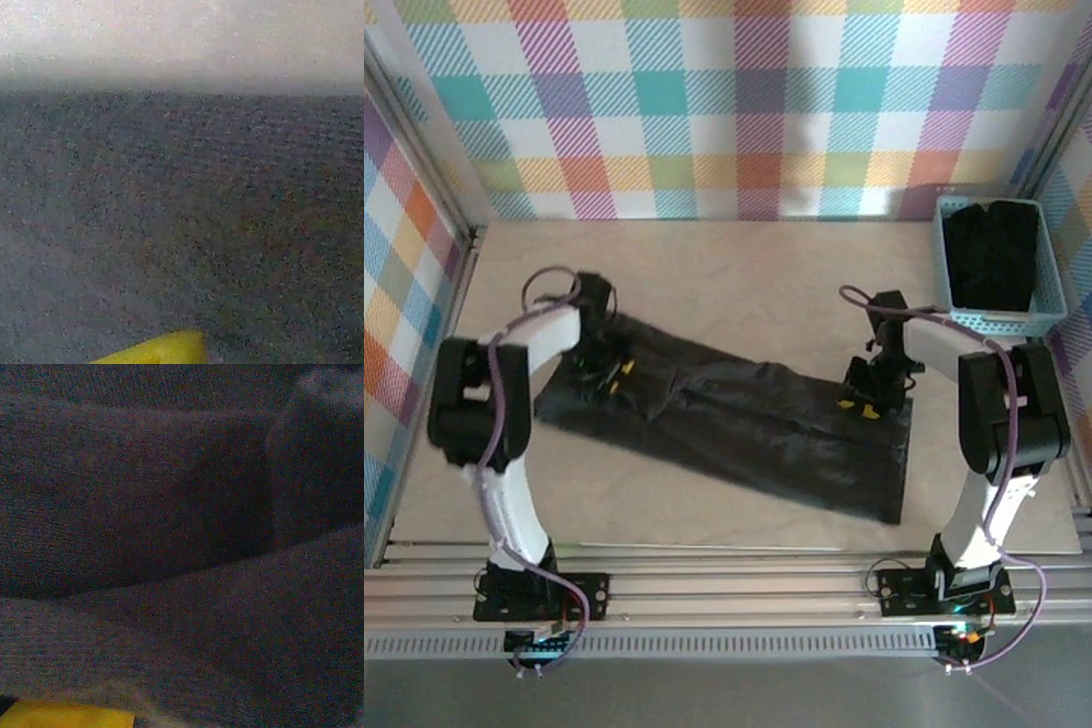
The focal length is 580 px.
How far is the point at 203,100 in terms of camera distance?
76 millimetres

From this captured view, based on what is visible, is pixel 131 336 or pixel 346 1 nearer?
pixel 346 1

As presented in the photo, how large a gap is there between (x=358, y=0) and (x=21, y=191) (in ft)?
0.21

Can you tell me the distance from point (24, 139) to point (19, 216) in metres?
0.02

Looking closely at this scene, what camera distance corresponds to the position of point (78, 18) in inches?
2.98

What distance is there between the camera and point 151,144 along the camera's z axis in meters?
0.08

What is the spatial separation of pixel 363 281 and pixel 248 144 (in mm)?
27

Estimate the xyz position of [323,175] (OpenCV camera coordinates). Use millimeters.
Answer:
(19, -1, 75)

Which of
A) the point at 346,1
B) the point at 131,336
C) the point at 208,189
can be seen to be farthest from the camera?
the point at 131,336

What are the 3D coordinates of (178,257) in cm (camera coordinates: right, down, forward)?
(0.0, 1.2, 9.4)

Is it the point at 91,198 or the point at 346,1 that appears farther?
the point at 91,198

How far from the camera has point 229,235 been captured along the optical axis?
0.09 metres

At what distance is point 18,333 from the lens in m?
0.13

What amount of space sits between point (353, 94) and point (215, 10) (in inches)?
0.76

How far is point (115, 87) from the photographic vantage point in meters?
0.08

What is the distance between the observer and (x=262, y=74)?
7.0cm

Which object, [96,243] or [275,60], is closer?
[275,60]

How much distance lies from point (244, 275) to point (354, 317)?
1.8 cm

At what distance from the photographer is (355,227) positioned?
0.254ft

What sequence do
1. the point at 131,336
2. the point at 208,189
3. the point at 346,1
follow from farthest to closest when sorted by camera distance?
the point at 131,336 → the point at 208,189 → the point at 346,1

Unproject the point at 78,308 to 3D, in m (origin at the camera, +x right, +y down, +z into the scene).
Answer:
(-0.019, 0.023, 0.113)

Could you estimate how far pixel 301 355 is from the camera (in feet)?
0.32

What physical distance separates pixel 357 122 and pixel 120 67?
3.2cm
